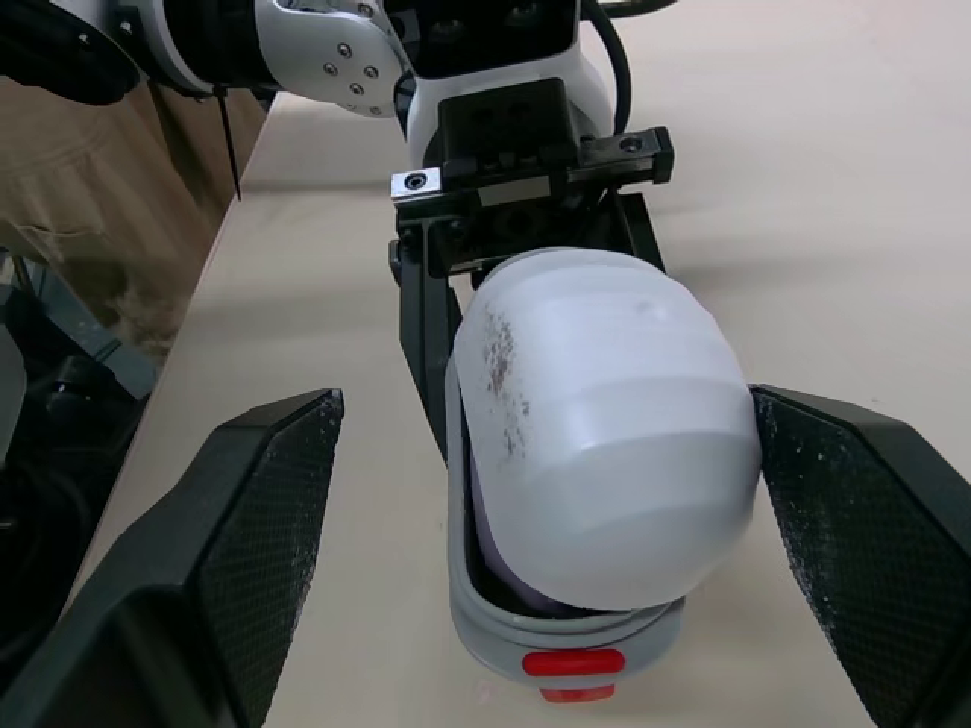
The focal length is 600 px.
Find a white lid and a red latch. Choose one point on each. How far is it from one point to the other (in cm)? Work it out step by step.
White lid: pixel (607, 440), depth ≈ 8.5 cm
Red latch: pixel (572, 663), depth ≈ 10.1 cm
Offset in the image plane ≈ 4.1 cm
Depth offset = 10.1 − 8.5 = 1.6 cm
Straight-line distance = √(offset in the image plane² + depth offset²) = √(4.1² + 1.6²) = 4.4 cm
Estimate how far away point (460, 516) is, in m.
0.116
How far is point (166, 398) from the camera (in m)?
0.251
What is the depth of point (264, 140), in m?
0.389
